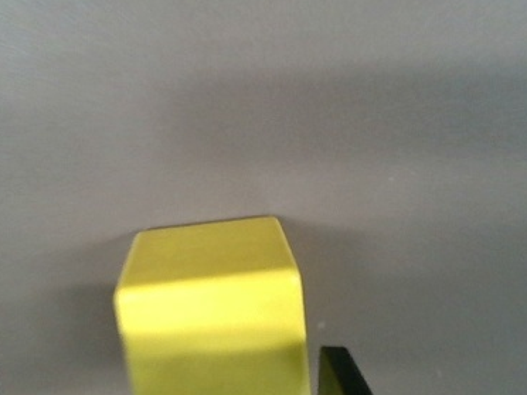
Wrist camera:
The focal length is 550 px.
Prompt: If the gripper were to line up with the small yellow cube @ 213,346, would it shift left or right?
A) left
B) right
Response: B) right

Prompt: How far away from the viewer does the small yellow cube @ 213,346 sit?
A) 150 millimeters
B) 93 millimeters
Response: A) 150 millimeters

